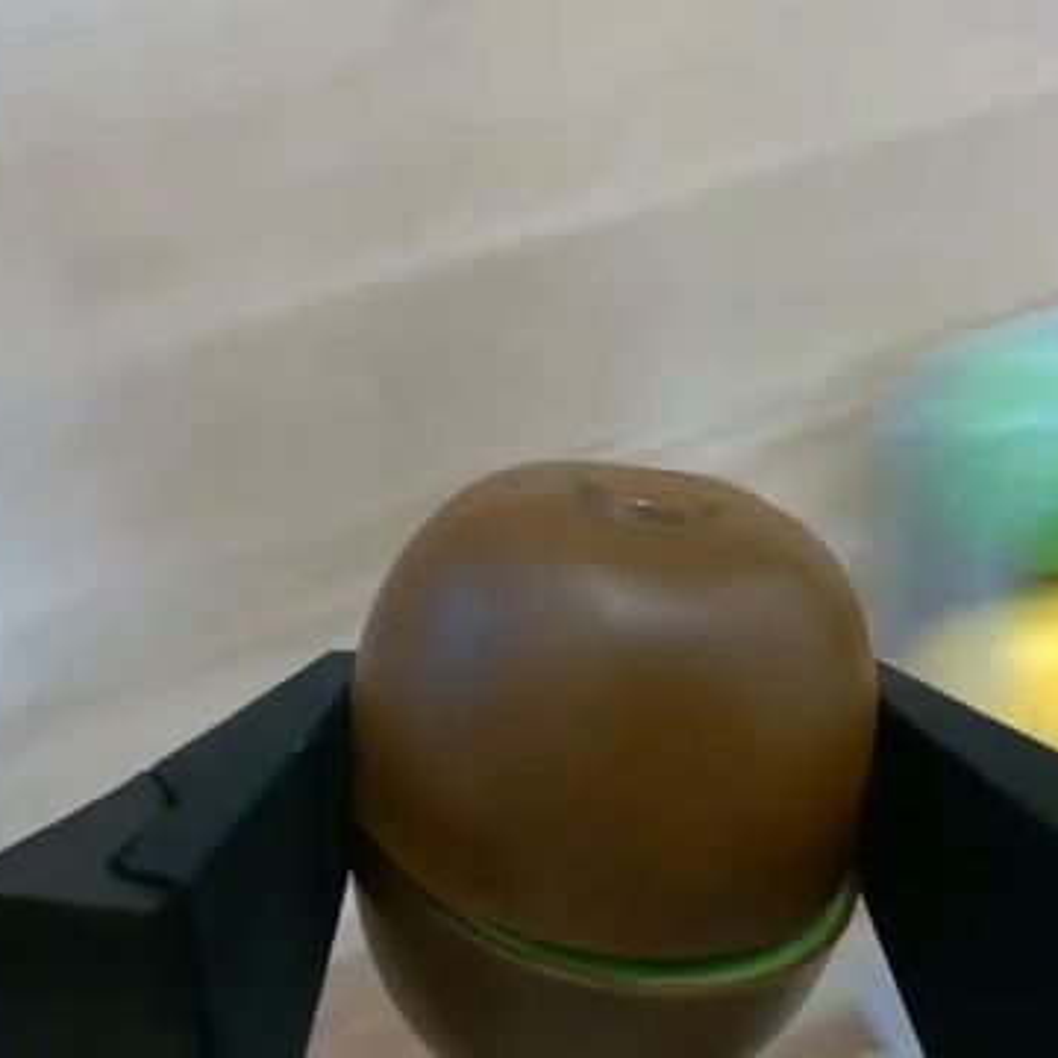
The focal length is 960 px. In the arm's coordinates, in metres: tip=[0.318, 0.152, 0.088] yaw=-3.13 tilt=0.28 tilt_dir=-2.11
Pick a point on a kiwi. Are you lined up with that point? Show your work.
Kiwi: pixel (609, 739)
Spot straight below the gripper: (616, 704)
Gap right in the image: about -0.007 m
Gap up in the image: about 0.006 m, after correcting for the viewing angle (in raw pixels, the point is below the landing spot)
Image right, in the arm's axes = (cos(yaw), sin(yaw)) = (cos(-3.13), sin(-3.13)) = (-1.000, -0.012)
Image up, in the arm's axes = (-sin(yaw), cos(yaw)) = (0.012, -1.000)
Move = gap right * image right + gap up * image up = -0.007 * (-1.000, -0.012) + 0.006 * (0.012, -1.000) = (0.007, -0.006) m
Target = tip + move = (0.318, 0.152) + (0.007, -0.006) = (0.325, 0.146) m
Length of the move = sqrt(0.007^2 + (-0.006)^2) = 0.009 m
Lined up (within 0.02 m)? 0.009 < 0.02, so yes
